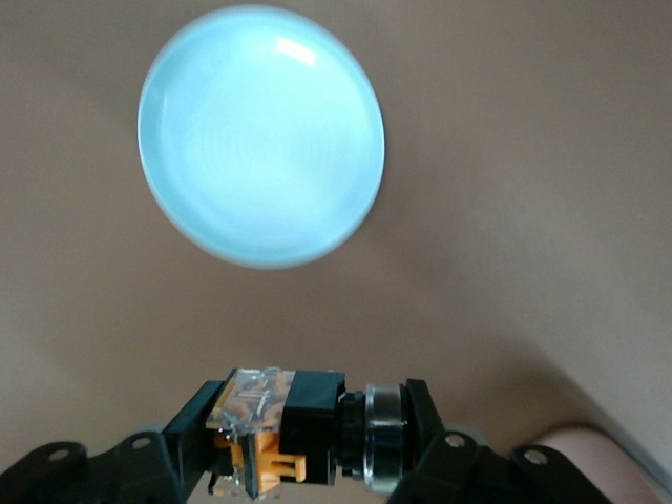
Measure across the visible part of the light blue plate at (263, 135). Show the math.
True span ≈ 18.4 cm
Opposite edges: (139, 137), (383, 137)
Apparent span = 383 - 139 = 244 px
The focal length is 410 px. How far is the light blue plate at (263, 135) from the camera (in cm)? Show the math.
Depth = focal length * true span / apparent span = 410 * 18.4 / 244 = 30.9 cm
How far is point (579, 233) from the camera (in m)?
0.348
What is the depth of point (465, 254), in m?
0.357
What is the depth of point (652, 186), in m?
0.331
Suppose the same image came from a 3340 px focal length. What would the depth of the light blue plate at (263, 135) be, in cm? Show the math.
Depth = focal length * true span / apparent span = 3340 * 18.4 / 244 = 251.9 cm
